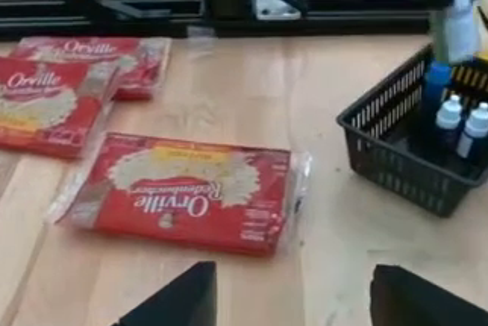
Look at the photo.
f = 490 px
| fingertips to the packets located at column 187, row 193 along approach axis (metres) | 0.244 |
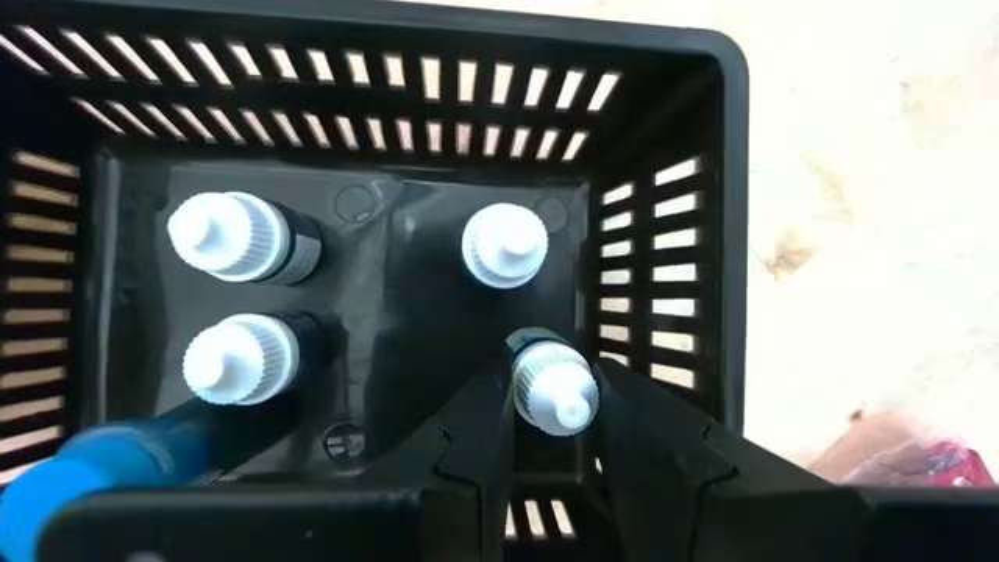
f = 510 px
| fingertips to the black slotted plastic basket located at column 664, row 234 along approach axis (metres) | 0.018 |
